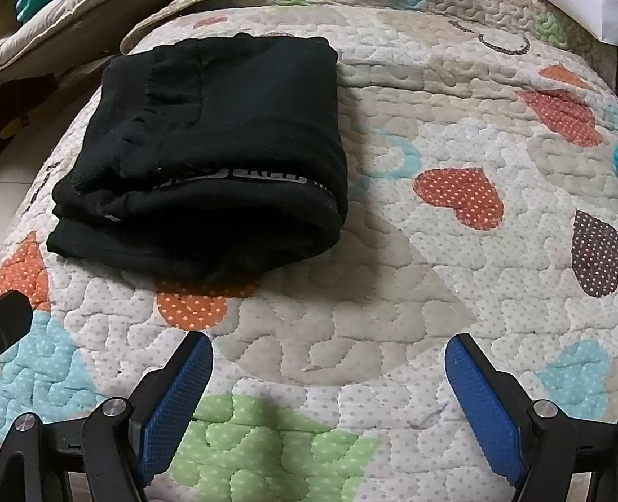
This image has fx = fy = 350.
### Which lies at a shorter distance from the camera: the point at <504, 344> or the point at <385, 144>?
point at <504, 344>

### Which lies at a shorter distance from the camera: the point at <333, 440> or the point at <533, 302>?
point at <333, 440>

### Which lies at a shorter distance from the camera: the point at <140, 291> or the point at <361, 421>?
point at <361, 421>

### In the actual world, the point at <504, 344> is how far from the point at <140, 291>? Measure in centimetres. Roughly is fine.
20

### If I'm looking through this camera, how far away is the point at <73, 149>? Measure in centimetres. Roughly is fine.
24

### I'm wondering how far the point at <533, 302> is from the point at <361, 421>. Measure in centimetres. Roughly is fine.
12

